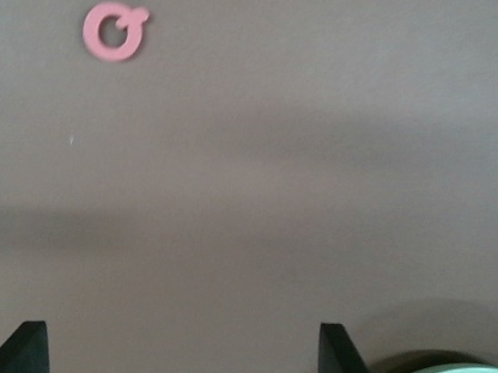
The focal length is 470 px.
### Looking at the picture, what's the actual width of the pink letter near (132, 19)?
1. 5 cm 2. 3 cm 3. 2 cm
2.

